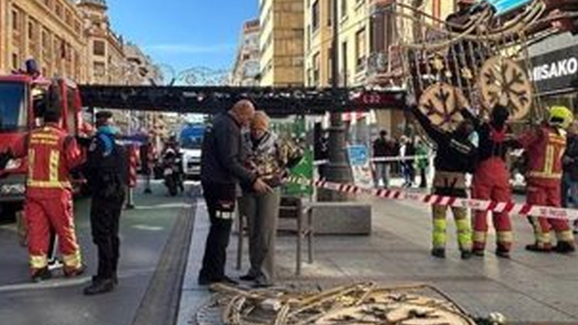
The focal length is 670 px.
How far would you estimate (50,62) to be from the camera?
59113mm

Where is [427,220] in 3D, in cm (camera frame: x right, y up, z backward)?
(242, -103, -1257)

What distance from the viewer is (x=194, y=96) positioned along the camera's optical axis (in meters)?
20.6

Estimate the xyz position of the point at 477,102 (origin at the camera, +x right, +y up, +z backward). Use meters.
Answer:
(1.98, 0.65, -7.55)

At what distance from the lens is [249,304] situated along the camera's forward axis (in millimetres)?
5277

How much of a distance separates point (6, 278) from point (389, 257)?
4.39 m

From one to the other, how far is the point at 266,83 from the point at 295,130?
5919 centimetres

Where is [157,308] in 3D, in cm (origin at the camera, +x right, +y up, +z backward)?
(-114, -126, -573)

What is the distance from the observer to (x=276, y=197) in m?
6.56

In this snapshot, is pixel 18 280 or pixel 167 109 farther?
pixel 167 109

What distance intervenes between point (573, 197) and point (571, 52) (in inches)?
199

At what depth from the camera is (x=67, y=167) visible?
6526 millimetres

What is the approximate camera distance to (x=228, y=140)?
6289 millimetres

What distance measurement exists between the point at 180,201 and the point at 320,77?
28941 mm

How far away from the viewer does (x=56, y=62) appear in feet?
202

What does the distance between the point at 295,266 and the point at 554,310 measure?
8.51ft

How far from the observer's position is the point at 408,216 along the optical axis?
43.4 ft

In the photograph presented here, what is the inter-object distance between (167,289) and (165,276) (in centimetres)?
67

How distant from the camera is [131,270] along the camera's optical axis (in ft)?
24.2

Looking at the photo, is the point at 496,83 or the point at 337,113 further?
the point at 337,113

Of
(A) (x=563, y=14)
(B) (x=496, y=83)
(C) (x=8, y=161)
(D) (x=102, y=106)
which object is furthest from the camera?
(D) (x=102, y=106)

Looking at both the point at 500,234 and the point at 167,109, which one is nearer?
the point at 500,234

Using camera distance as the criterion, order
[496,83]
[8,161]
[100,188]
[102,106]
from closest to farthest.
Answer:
1. [100,188]
2. [496,83]
3. [8,161]
4. [102,106]
